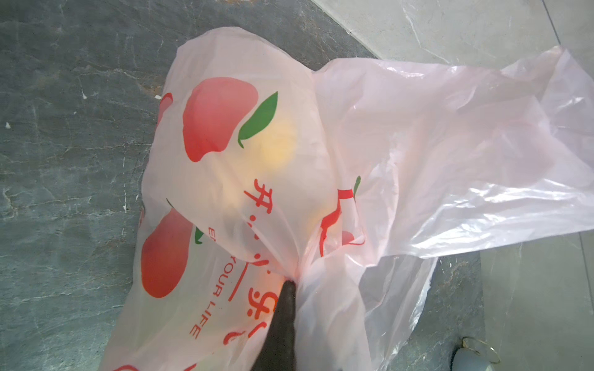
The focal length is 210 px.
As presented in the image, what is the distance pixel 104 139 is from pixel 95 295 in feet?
0.430

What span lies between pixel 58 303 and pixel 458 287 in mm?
703

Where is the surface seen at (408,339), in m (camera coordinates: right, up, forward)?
(0.207, -0.278, 0.381)

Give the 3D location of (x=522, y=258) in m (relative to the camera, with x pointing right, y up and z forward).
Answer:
(0.634, -0.211, 0.578)

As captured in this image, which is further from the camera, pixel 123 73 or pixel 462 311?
pixel 462 311

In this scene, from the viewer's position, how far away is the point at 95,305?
179 mm

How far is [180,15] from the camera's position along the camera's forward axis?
0.249 m

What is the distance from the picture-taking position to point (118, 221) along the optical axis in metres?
0.194

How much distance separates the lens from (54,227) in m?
0.173

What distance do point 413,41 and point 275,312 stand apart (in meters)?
0.565

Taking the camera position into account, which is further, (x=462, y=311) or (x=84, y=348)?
(x=462, y=311)

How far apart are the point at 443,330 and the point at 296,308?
0.557 meters

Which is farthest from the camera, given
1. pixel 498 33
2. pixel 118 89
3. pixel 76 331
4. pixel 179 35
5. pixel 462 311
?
pixel 462 311

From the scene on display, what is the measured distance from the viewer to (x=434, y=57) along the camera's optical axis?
1.571 ft

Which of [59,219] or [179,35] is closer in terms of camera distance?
[59,219]

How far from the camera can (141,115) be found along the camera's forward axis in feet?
0.706

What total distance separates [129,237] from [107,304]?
0.054 m

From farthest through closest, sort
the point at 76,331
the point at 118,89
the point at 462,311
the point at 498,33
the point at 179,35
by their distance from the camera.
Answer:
1. the point at 462,311
2. the point at 498,33
3. the point at 179,35
4. the point at 118,89
5. the point at 76,331

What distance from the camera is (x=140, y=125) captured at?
0.700 feet

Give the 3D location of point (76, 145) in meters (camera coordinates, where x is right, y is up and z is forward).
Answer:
(-0.197, 0.027, 0.186)

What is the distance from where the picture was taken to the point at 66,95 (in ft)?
0.614

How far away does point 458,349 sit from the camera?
0.454 metres

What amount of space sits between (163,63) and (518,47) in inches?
26.06
